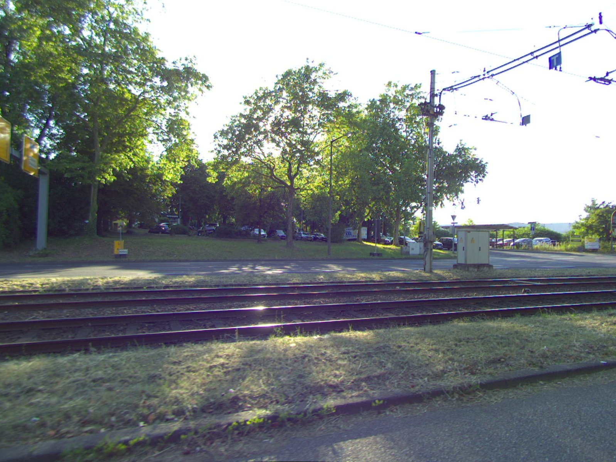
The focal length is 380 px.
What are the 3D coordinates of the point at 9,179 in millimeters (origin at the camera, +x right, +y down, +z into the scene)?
(-22511, -3728, 27636)

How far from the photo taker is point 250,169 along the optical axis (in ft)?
121

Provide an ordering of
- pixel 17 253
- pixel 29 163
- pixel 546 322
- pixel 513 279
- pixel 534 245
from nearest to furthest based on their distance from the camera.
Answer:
pixel 546 322 → pixel 513 279 → pixel 29 163 → pixel 17 253 → pixel 534 245

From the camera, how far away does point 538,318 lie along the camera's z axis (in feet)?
21.4

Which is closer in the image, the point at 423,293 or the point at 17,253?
the point at 423,293

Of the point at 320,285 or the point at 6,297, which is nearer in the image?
the point at 6,297

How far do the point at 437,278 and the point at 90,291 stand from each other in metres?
10.9

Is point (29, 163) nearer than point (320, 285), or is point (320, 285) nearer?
point (320, 285)

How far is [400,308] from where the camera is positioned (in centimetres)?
847

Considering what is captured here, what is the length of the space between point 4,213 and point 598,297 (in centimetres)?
3192

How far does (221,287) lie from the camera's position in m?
10.5

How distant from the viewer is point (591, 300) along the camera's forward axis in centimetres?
911

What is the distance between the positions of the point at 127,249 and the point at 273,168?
1636cm

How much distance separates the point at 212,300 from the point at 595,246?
59633 millimetres

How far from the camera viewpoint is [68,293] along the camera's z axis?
9020 mm

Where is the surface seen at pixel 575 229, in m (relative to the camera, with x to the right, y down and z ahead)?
(38.03, -0.18, 55.65)

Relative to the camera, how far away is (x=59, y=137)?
33994 mm

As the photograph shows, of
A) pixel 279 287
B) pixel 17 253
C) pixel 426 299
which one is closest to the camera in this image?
pixel 426 299

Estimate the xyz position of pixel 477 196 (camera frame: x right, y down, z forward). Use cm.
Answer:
(2009, -397, 4592)

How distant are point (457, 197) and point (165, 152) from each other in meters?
32.7

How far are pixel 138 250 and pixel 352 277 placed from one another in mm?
20564

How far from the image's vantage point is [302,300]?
879 cm

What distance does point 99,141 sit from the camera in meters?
34.3
